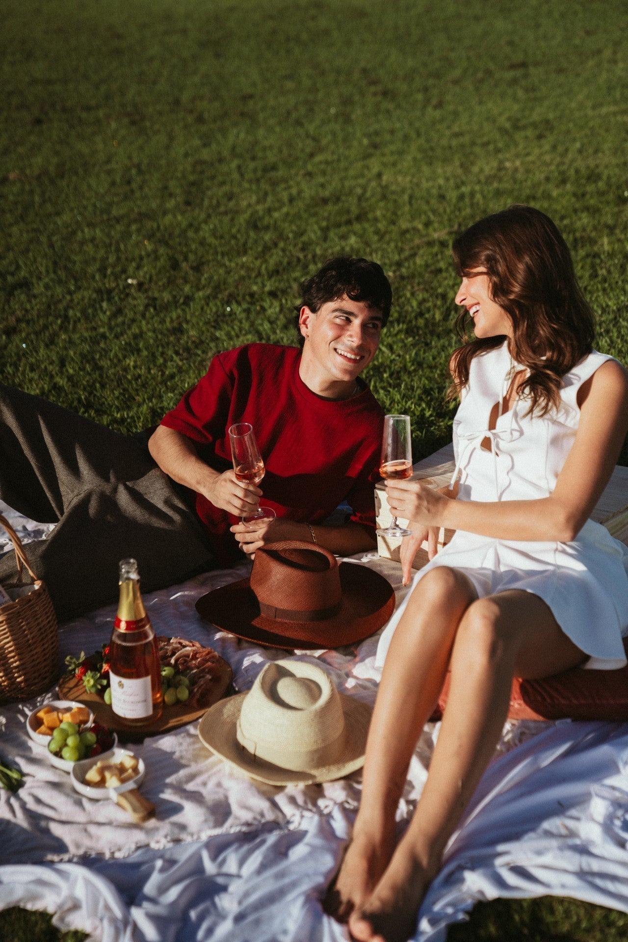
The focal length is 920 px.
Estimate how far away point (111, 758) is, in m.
3.35
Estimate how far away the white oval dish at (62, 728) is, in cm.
360.7
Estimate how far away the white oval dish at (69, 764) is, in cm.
343.9
